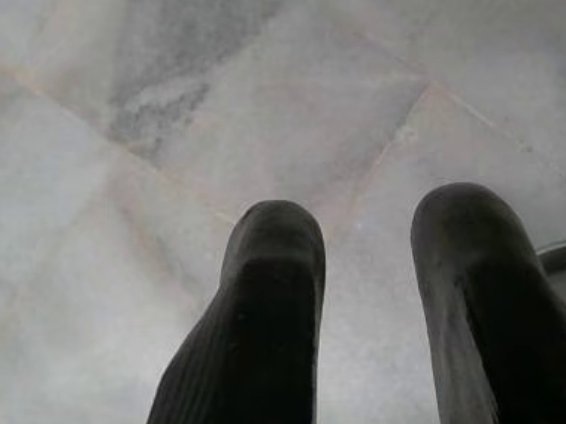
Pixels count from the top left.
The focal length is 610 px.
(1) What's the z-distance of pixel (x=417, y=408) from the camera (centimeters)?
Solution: 65.7
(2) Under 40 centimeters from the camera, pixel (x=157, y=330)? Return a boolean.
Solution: False
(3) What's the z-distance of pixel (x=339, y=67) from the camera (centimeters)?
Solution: 63.6
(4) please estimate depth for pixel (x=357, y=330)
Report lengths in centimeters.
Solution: 66.5
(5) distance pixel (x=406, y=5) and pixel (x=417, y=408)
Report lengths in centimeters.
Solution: 43.2
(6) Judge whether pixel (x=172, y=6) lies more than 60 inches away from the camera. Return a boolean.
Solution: False
